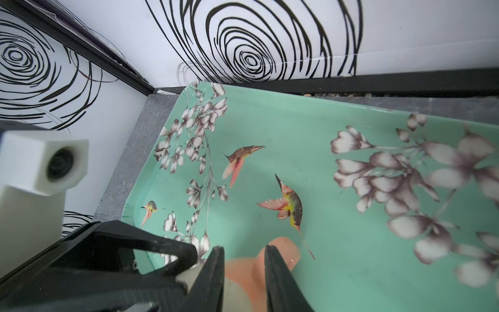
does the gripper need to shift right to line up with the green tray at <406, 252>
Yes.
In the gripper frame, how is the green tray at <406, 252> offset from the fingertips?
4.6 inches to the right, 1.1 inches down, 0.9 inches forward.
